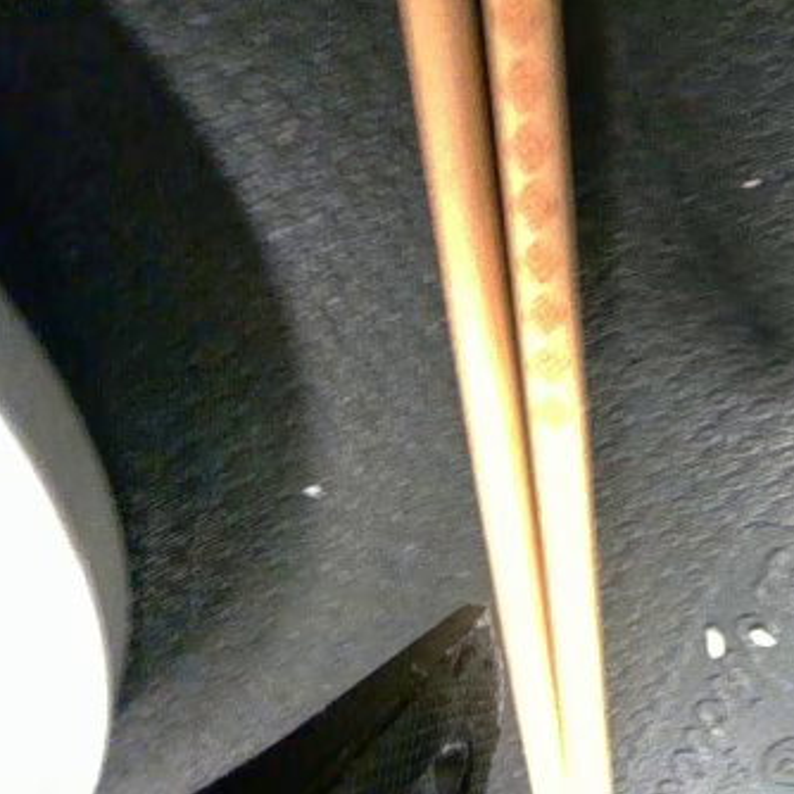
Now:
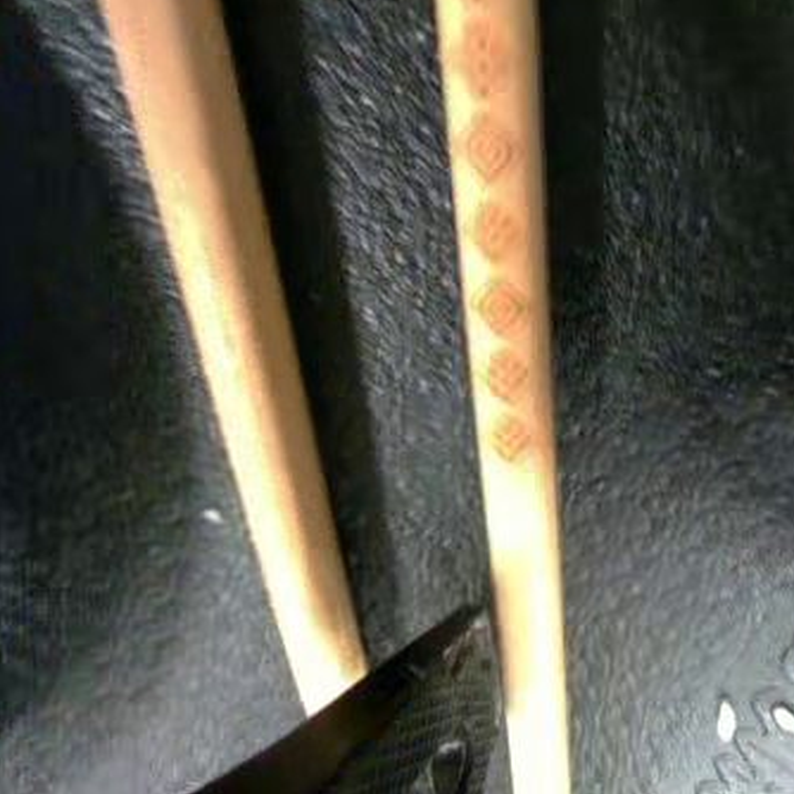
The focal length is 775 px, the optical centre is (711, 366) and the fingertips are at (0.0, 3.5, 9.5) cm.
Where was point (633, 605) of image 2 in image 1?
[636, 547]
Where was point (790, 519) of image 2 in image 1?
[753, 470]
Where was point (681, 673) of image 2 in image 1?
[675, 606]
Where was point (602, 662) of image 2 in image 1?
[614, 597]
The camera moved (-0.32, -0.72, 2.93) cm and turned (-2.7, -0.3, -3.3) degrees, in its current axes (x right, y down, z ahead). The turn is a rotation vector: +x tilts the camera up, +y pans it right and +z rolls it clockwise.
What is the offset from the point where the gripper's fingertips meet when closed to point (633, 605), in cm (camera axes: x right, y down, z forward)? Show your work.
Match in image 1: (636, 547)
Lens distortion: small
With the camera's turn undone = (636, 547) rotated by (2.7, 0.3, 3.3) degrees = (632, 504)
Disparity in y = 504 - 605 = -101 px
Pixels from centre = 504 - 366 = 138 px
Depth = (focal length * move down - pixels from centre * move ahead) / disparity = (775 * (-0.72) - 138 * 2.93) / (-101) = (-558 - 404.34) / (-101) = -962.34 / (-101) = 9.5 cm
Right of the camera = (x - centre x) * depth / focal length = (633 - 711) * 9.5 / 775 = -1.0 cm
Down from the camera = (y - centre y) * depth / focal length = (605 - 366) * 9.5 / 775 = 2.9 cm
From the fingertips = (right, down, depth) - fingertips = (-1.0, 2.9, 9.5) - (0.0, 3.5, 9.5) = (-1.0, -0.6, 0.0) cm
Would closing now pinch that exact spot? yes
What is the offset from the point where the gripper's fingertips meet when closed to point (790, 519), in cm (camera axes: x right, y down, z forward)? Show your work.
Match in image 1: (753, 470)
Lens distortion: small
With the camera's turn undone = (753, 470) rotated by (2.7, 0.3, 3.3) degrees = (752, 435)
Disparity in y = 435 - 519 = -84 px
Pixels from centre = 435 - 366 = 69 px
Depth = (focal length * move down - pixels from centre * move ahead) / disparity = (775 * (-0.72) - 69 * 2.93) / (-84) = (-558 - 202.17) / (-84) = -760.17 / (-84) = 9.0 cm
Right of the camera = (x - centre x) * depth / focal length = (790 - 711) * 9.0 / 775 = 0.9 cm
Down from the camera = (y - centre y) * depth / focal length = (519 - 366) * 9.0 / 775 = 1.8 cm
From the fingertips = (right, down, depth) - fingertips = (0.9, 1.8, 9.0) - (0.0, 3.5, 9.5) = (0.9, -1.7, -0.5) cm
Would closing now pinch that exact spot? maybe
